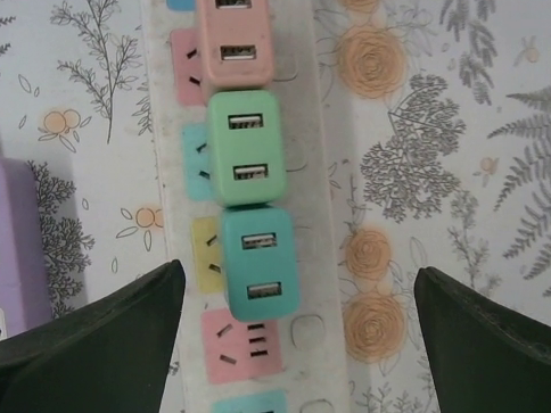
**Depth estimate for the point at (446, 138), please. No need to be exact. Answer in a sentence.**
The point at (446, 138) sits about 10 inches away.

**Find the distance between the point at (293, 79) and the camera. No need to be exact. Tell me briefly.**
Depth: 8 inches.

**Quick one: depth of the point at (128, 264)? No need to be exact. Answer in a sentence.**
The depth is 9 inches.

